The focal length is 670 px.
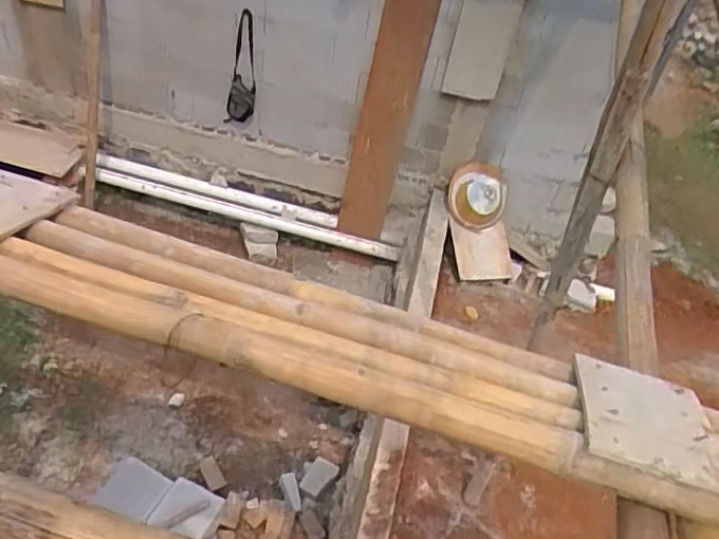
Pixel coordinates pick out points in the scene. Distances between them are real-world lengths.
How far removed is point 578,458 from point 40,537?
0.61 m

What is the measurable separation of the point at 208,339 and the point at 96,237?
13.76 inches

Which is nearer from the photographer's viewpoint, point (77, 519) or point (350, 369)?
point (77, 519)

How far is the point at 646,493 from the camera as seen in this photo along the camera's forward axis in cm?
83.7

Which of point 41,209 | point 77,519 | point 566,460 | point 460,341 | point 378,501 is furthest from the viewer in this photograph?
point 378,501

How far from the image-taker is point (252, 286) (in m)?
1.05

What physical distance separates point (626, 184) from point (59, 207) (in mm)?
1306

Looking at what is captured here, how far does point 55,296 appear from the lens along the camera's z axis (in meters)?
0.92

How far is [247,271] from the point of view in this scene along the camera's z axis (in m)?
1.08

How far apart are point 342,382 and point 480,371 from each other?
0.21 metres

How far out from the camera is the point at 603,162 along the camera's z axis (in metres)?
1.73

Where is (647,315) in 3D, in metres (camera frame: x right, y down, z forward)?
(0.535, 0.086, 1.274)

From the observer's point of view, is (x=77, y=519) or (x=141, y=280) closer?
(x=77, y=519)

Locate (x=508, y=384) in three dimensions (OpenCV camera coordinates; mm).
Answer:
(208, 161, 949)

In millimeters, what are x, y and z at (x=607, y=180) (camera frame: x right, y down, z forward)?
(636, -230, 1757)

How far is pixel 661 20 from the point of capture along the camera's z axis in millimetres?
1611

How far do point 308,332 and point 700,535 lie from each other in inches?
21.97

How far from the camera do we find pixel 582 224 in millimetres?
1857

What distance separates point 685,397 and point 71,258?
95.7 centimetres

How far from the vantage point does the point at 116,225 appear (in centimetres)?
115.9

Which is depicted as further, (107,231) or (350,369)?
(107,231)

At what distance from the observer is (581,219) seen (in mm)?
1829

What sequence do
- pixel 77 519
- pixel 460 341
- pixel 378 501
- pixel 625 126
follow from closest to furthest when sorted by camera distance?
pixel 77 519 < pixel 460 341 < pixel 625 126 < pixel 378 501
